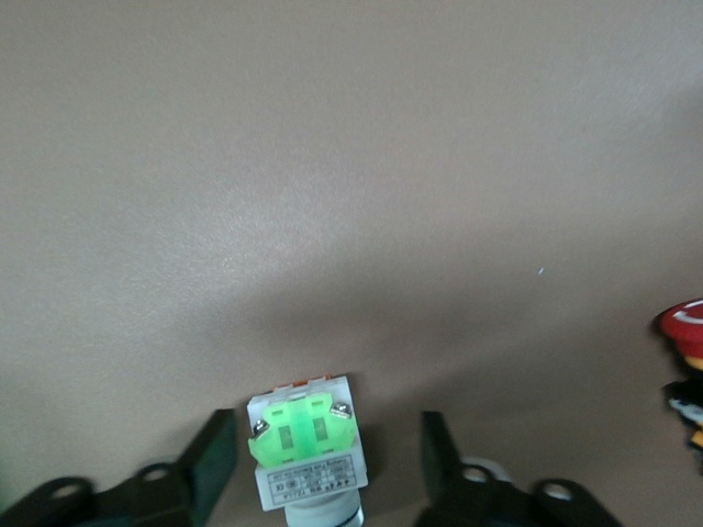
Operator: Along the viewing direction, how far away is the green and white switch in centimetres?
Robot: 15.2 cm.
